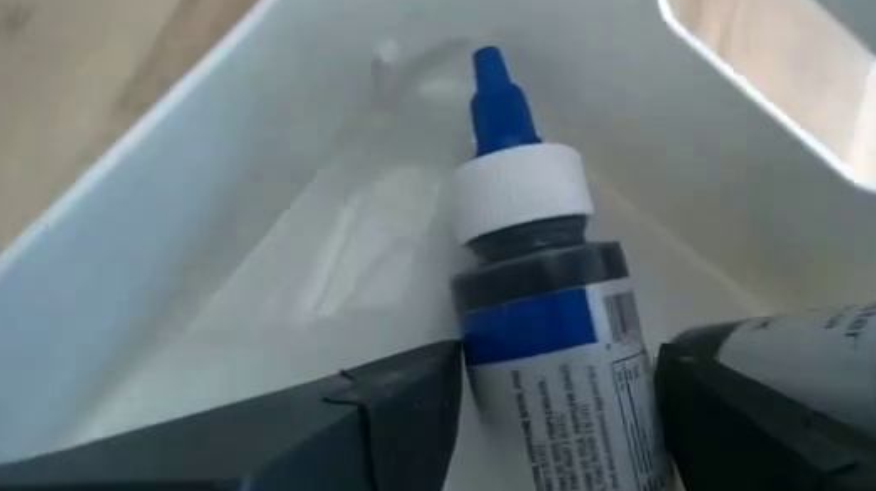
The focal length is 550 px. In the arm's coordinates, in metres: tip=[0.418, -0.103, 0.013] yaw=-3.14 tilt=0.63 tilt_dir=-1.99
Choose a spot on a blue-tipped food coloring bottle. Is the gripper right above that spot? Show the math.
Blue-tipped food coloring bottle: pixel (547, 362)
Where the gripper would land: (567, 363)
Error right in the picture ≈ -0.010 m
Error up in the picture ≈ -0.001 m
Picture right, in the arm's axes = (cos(yaw), sin(yaw)) = (cos(-3.14), sin(-3.14)) = (-1.000, -0.002)
Picture up, in the arm's axes = (-sin(yaw), cos(yaw)) = (0.002, -1.000)
Move = error right * picture right + error up * picture up = -0.010 * (-1.000, -0.002) + (-0.001) * (0.002, -1.000) = (0.010, 0.001) m
Target = tip + move = (0.418, -0.103) + (0.010, 0.001) = (0.428, -0.102) m
Length of the move = sqrt(0.010^2 + 0.001^2) = 0.010 m
Lined up (within 0.02 m)? 0.010 < 0.02, so yes
